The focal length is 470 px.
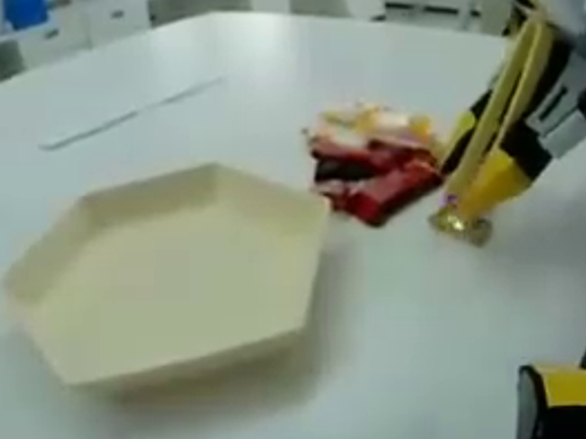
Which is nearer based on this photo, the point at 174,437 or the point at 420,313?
the point at 174,437

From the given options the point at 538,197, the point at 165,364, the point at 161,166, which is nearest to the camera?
the point at 165,364

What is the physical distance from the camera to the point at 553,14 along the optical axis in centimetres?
22.2

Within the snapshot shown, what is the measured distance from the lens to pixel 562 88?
9.59 inches

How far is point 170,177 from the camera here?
0.369 meters

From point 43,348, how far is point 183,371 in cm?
7.7

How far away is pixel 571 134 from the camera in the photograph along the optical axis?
24.2 cm

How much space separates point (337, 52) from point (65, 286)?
619mm

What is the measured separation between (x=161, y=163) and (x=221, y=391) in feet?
0.966

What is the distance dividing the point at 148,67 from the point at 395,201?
0.642m

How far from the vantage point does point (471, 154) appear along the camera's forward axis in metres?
0.311

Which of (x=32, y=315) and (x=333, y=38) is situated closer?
(x=32, y=315)

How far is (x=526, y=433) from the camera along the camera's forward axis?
0.293 feet

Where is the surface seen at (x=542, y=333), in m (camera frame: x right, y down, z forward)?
(0.144, 0.067, 0.239)

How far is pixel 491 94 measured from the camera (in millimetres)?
309

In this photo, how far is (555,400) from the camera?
88 millimetres

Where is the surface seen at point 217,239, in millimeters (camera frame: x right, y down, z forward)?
(-55, 15, 340)
